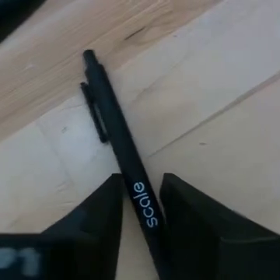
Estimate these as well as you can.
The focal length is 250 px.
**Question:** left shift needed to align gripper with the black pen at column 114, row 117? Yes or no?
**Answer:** Yes.

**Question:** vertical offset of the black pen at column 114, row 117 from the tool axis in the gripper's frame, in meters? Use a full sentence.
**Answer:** In the wrist view, the vertical jog that puts the tool tip in line with the black pen at column 114, row 117 is 0.035 m up.

